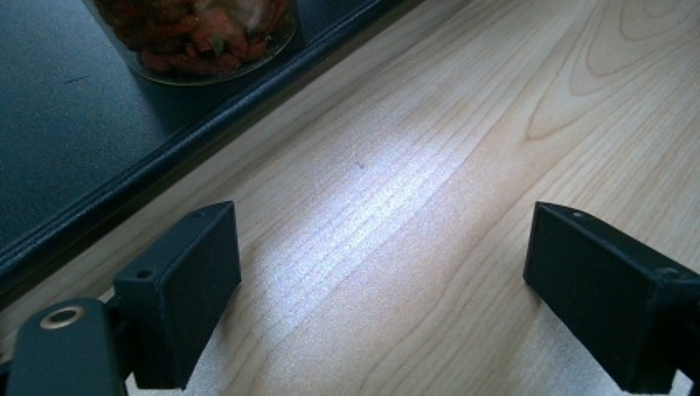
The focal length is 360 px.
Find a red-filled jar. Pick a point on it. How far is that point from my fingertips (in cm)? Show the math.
Where the fingertips would meet: pixel (380, 222), depth ≈ 11.4 cm
Red-filled jar: pixel (189, 42), depth ≈ 10.6 cm
Forward = object depth - fingertip depth = 10.6 - 11.4 = -0.8 cm
Right of the fingertips ≈ -5.7 cm
Down from the fingertips ≈ -5.4 cm
Total distance = √(forward² + right² + down²) = √((-0.8)² + (-5.7)² + (-5.4)²) = 7.9 cm
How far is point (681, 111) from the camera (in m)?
0.128
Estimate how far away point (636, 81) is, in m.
0.136
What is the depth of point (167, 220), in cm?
10.9
